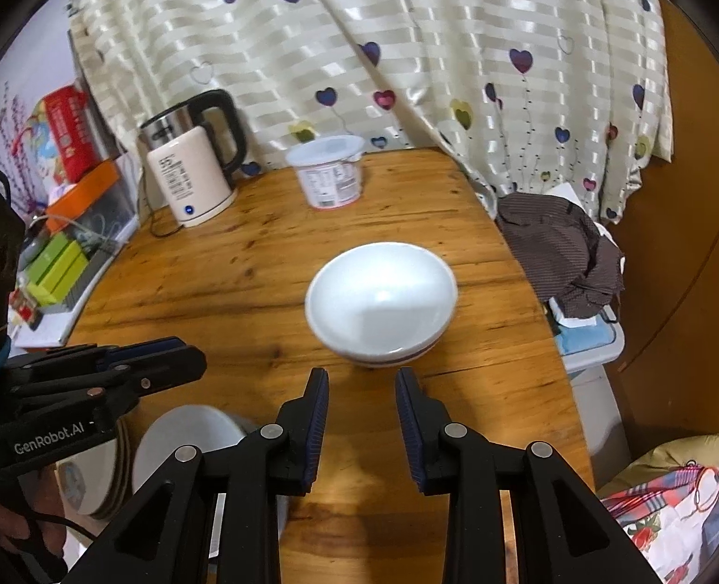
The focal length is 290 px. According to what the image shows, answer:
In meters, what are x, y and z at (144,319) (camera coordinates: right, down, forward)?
(-0.315, 0.038, 0.334)

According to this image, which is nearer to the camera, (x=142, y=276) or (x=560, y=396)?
(x=560, y=396)

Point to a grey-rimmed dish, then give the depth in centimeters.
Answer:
[181,425], 16.1 centimeters

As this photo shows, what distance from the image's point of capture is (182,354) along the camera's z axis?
0.12 m

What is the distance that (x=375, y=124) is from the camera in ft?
1.87

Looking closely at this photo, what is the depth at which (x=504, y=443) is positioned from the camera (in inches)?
6.78

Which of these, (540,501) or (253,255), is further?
(253,255)

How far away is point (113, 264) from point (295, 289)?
0.53 m

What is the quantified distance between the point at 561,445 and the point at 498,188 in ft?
2.06

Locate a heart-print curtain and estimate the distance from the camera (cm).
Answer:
(406, 77), 41.3 cm

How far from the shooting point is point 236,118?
0.42m

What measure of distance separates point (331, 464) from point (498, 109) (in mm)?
663

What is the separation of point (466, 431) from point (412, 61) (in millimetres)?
555

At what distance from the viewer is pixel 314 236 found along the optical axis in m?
0.38

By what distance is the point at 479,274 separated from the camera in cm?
28.9

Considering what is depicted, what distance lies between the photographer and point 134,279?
0.41 m

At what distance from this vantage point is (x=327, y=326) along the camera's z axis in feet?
0.69

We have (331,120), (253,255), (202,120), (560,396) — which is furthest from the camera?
(331,120)

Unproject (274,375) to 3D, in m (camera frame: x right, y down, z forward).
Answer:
(-0.078, 0.076, 0.246)
